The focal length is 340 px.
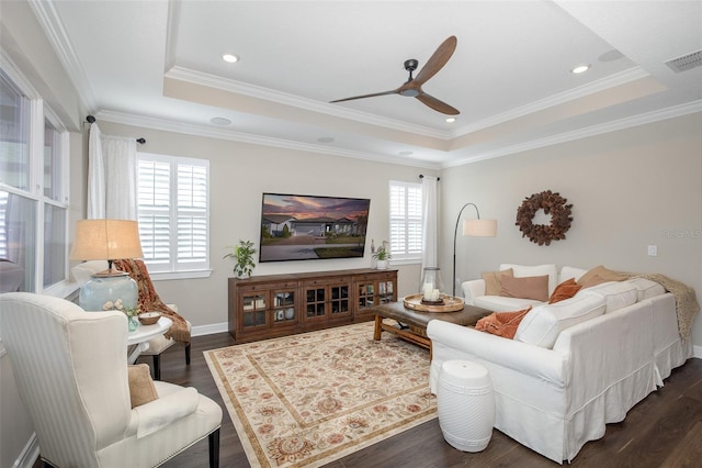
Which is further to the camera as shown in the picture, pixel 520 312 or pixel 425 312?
pixel 425 312

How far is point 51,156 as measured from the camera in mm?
3174

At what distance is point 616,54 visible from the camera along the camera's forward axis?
3.19 meters

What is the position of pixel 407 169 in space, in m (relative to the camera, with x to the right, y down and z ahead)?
(1.08, -1.22, 6.50)

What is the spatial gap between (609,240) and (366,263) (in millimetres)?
3511

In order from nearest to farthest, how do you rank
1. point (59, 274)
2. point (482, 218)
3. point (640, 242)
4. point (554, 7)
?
1. point (554, 7)
2. point (59, 274)
3. point (640, 242)
4. point (482, 218)

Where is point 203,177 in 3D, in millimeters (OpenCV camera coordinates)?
(-1997, -765, 4613)

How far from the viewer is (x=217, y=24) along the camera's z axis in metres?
2.78

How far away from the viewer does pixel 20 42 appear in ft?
6.19

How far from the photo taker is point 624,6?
2156 millimetres

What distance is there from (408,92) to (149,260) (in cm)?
364

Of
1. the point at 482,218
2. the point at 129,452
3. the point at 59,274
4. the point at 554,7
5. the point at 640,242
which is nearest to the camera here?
the point at 129,452

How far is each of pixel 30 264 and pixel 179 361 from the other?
1.73 m

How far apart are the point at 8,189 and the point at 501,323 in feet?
11.3

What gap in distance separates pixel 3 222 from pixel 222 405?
1.94 m

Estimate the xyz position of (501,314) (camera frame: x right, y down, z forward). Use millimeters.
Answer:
(1232, 659, 2783)

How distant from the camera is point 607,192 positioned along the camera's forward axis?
4.47 metres

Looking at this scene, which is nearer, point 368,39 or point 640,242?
point 368,39

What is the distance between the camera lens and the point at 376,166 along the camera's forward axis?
20.0ft

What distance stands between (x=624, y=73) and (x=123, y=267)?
5.60m

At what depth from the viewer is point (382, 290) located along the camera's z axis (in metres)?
5.61

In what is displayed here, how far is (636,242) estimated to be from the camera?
4.21 metres

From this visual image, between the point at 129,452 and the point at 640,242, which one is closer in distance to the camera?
the point at 129,452
